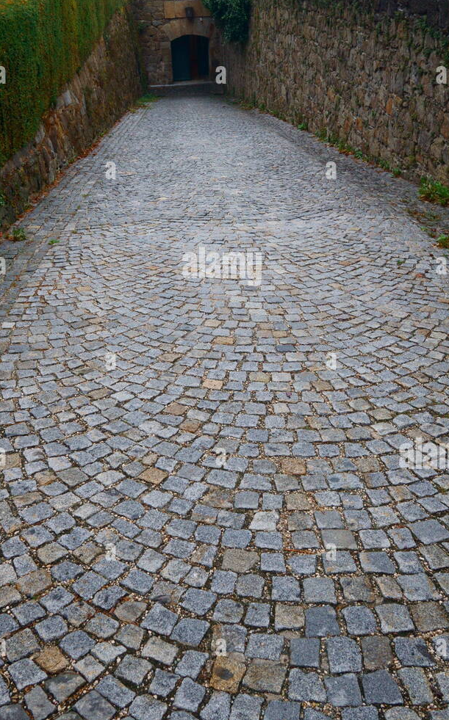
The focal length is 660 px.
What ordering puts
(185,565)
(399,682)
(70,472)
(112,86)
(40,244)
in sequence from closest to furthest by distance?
(399,682) < (185,565) < (70,472) < (40,244) < (112,86)

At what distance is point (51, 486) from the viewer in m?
3.77

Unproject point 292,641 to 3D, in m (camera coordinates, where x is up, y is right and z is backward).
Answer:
(-1.19, 0.29, -2.93)

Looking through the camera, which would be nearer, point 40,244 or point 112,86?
point 40,244

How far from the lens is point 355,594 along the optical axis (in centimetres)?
312

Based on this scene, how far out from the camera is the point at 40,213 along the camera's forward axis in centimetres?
852

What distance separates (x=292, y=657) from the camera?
2.86 m

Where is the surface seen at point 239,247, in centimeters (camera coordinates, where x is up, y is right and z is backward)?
(123, 16, -711)

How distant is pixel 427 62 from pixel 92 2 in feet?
33.5

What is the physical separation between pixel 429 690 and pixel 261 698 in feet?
2.15

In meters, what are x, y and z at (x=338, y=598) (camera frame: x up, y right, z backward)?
(-1.07, 0.52, -3.11)

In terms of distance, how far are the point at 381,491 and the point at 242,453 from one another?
2.74 ft

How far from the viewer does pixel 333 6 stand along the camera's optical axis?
11.1 meters

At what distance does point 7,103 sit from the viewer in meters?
7.88

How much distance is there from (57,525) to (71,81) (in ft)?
35.6

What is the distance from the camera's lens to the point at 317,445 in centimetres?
407

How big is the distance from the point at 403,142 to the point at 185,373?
19.5ft

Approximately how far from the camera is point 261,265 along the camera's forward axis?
263 inches

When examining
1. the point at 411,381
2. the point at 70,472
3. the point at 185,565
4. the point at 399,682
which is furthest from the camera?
the point at 411,381

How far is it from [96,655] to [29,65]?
26.8 feet

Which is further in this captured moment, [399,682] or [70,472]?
[70,472]

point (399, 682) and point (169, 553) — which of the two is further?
point (169, 553)

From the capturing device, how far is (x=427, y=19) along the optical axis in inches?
308
